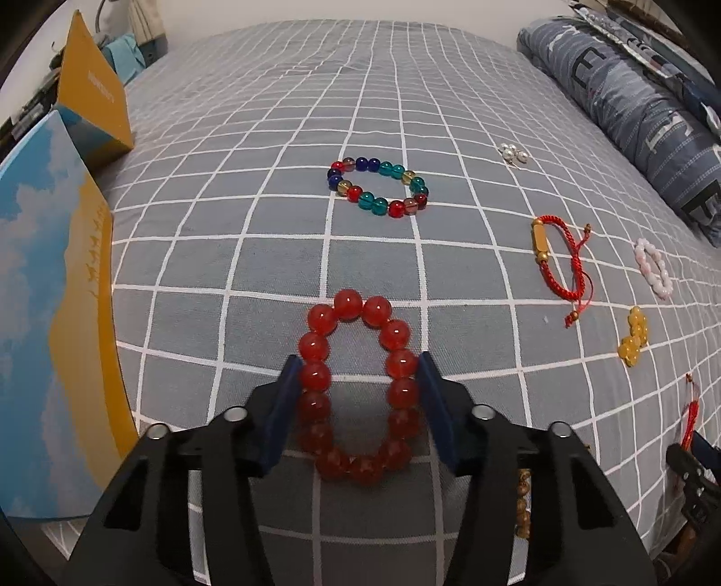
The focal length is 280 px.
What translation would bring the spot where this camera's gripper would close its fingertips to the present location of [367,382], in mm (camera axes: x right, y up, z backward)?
(4, -2, 17)

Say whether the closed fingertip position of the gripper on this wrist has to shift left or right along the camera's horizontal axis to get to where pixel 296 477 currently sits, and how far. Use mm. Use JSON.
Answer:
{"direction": "left", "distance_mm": 25}

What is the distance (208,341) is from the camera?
0.12 m

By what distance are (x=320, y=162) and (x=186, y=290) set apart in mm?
130

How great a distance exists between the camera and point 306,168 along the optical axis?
184mm

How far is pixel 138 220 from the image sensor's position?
6.17 inches

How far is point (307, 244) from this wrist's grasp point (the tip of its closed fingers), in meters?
0.07

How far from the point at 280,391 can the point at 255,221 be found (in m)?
0.11

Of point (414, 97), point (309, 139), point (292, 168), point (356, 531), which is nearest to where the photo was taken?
point (356, 531)

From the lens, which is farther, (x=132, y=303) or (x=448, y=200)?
(x=448, y=200)

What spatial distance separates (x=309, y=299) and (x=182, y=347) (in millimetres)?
70

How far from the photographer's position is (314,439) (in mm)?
98

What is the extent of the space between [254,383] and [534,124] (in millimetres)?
489

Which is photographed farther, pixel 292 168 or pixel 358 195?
pixel 292 168

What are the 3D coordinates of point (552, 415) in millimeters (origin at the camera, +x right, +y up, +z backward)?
(96, -59, -103)

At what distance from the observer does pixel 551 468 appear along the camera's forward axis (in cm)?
4.9

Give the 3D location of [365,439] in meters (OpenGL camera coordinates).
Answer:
(0.003, -0.058, -0.102)

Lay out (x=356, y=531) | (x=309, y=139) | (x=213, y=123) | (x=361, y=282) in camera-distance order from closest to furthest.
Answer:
(x=356, y=531) → (x=361, y=282) → (x=309, y=139) → (x=213, y=123)

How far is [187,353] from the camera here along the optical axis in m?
0.12

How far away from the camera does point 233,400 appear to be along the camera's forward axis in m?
0.11

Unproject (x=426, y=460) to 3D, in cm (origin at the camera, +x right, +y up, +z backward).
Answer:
(2.8, -6.7, -9.7)

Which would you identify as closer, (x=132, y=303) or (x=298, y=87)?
(x=132, y=303)

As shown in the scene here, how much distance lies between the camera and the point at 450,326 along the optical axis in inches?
4.97

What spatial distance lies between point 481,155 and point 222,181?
0.22 meters

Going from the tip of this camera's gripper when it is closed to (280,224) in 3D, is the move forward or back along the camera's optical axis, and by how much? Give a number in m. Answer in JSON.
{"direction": "forward", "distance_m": 0.022}

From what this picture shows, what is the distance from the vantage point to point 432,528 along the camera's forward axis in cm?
8.0

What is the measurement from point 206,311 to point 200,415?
0.171 ft
